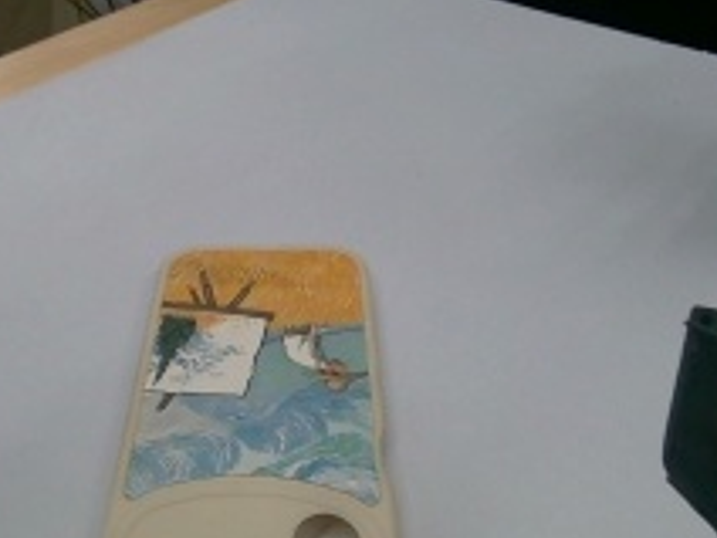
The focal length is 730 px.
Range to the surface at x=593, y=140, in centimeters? Approximately 38.1cm.
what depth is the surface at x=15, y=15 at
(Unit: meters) Approximately 1.719m.
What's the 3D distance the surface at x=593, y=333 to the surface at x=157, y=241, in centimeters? Approximately 17.4cm.
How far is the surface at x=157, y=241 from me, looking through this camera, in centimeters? Approximately 30.4cm.
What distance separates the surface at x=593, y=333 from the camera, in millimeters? Approximately 279mm.
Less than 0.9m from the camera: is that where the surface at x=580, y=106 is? Yes.
